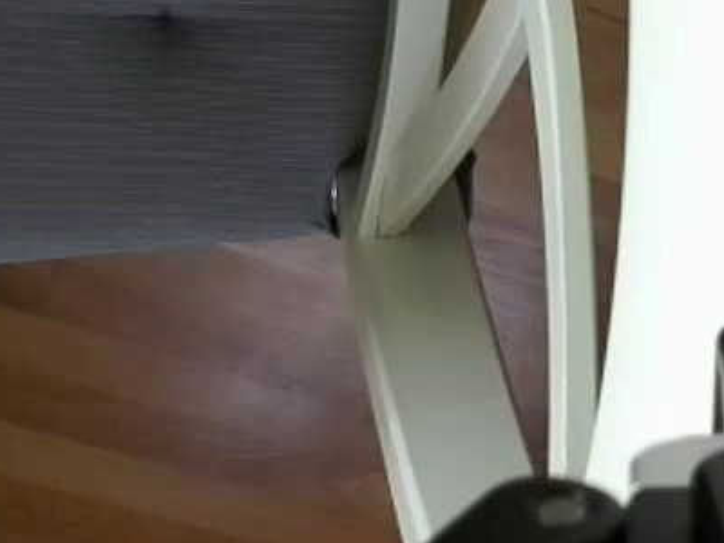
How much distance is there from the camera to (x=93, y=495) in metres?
1.291

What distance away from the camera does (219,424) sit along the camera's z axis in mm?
1236

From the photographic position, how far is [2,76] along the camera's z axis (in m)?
0.585

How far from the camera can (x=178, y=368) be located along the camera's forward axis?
1215 mm

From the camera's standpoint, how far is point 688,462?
138 millimetres

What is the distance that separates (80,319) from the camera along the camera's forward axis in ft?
3.966

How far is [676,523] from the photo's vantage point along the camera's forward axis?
0.402 feet
